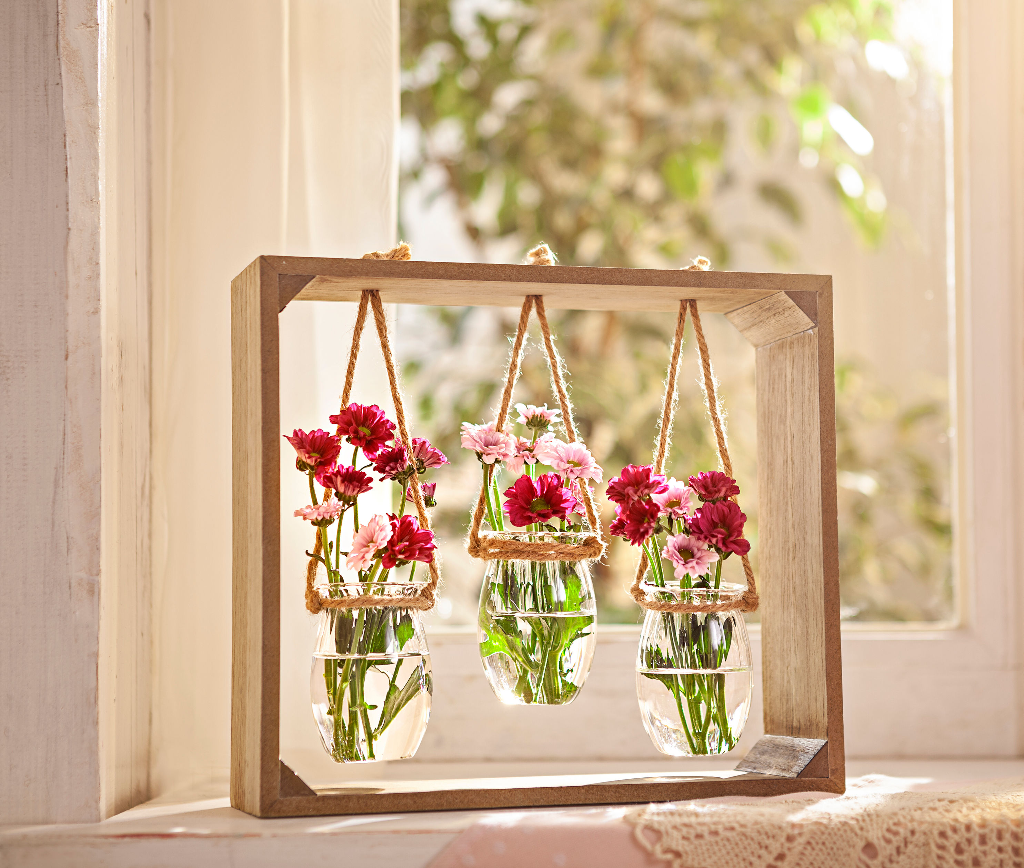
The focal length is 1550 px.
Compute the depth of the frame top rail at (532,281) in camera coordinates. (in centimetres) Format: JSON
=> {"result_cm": 83.2}
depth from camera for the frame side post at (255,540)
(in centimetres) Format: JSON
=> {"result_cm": 80.2}
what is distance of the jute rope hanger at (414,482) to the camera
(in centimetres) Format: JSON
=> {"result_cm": 84.3}
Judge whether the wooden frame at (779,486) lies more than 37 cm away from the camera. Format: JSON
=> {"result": true}
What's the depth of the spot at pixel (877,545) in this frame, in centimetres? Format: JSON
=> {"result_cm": 110.9}
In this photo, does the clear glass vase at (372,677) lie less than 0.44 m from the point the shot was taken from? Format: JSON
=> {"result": false}
